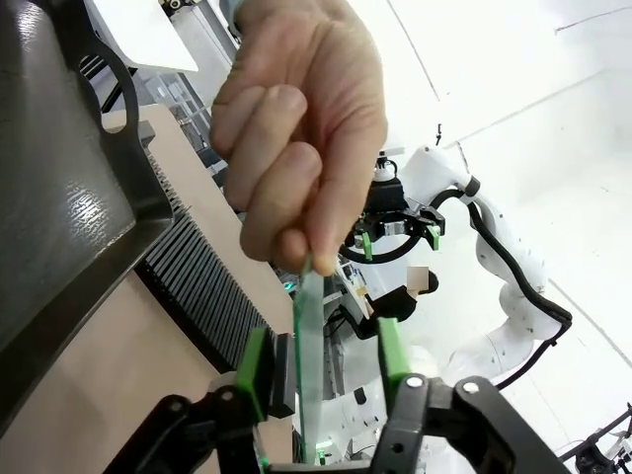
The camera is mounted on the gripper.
3D dist the spot at (455, 438) to the spot at (384, 44) ... 4.1 m
larger camera distance the spot at (566, 186) or the spot at (356, 303) ... the spot at (566, 186)
the spot at (602, 366) observed depth ... 2.3 m
straight-line distance the spot at (566, 186) to the spot at (602, 366) ... 2.9 m
the spot at (522, 209) or the spot at (384, 44) in front ... the spot at (384, 44)
range to the spot at (587, 121) ... 3.9 m
